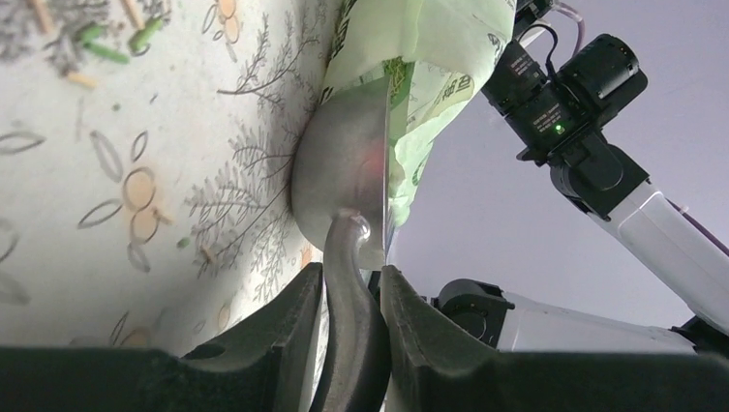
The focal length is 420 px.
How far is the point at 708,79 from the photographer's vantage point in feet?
1.970

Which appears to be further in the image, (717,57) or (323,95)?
(717,57)

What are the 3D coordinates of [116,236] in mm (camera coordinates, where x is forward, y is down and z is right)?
(82, 6, -50)

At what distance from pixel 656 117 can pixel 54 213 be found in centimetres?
75.7

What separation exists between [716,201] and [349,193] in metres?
0.737

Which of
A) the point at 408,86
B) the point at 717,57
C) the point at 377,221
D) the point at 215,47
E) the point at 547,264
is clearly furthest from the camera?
the point at 547,264

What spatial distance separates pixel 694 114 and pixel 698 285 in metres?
0.334

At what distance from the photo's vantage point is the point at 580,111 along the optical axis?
420 mm

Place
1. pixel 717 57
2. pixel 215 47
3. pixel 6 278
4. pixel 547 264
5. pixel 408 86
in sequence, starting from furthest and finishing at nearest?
1. pixel 547 264
2. pixel 717 57
3. pixel 408 86
4. pixel 215 47
5. pixel 6 278

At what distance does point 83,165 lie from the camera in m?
0.072

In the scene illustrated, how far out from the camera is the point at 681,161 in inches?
25.31

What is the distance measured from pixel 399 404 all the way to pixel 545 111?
405 mm

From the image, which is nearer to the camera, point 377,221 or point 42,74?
point 42,74

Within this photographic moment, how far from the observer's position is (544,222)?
72.9 cm

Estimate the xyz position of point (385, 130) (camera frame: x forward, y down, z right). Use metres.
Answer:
(0.167, -0.030, 0.008)

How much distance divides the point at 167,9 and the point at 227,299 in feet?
0.276

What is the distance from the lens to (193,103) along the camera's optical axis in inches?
4.08

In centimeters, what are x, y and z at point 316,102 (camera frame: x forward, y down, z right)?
(20.7, -5.1, -2.4)

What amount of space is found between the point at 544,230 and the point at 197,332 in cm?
71.7

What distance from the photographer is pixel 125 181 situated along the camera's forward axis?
3.25 inches

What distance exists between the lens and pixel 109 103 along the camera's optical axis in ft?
0.252

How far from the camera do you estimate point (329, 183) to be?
170 mm

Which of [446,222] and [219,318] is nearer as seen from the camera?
[219,318]
